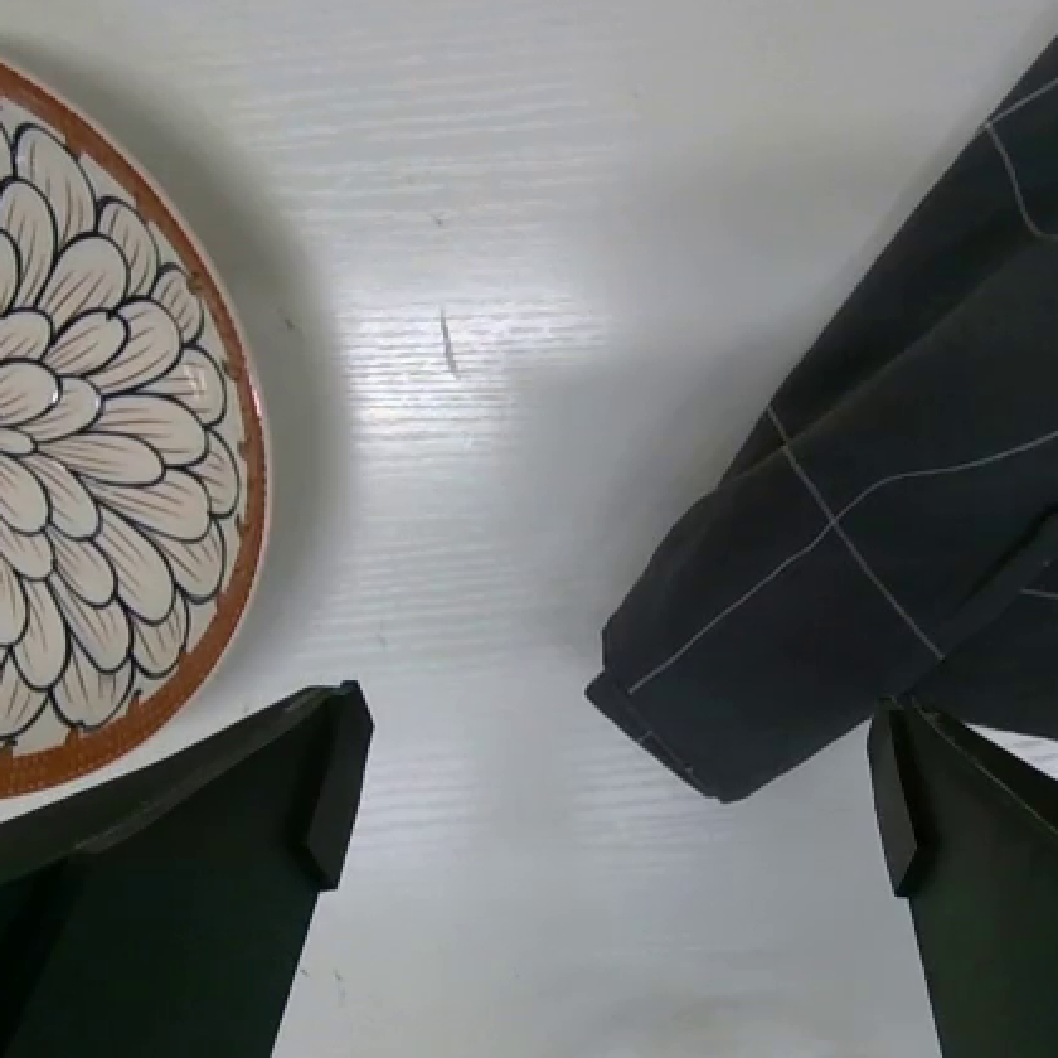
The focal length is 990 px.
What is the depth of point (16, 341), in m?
0.276
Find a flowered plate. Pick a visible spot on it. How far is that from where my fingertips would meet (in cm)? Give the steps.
Where the fingertips would meet: at (612, 717), depth: about 14.9 cm
Flowered plate: at (56, 452), depth: about 28.4 cm
Ahead = object depth - fingertip depth = 28.4 - 14.9 = 13.5 cm
Right of the fingertips: about -16.6 cm
Down from the fingertips: about -6.1 cm
Distance = sqrt(ahead^2 + right^2 + down^2) = sqrt(13.5^2 + (-16.6)^2 + (-6.1)^2) = 22.2 cm
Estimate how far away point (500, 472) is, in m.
0.294
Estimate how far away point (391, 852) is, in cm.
33.0
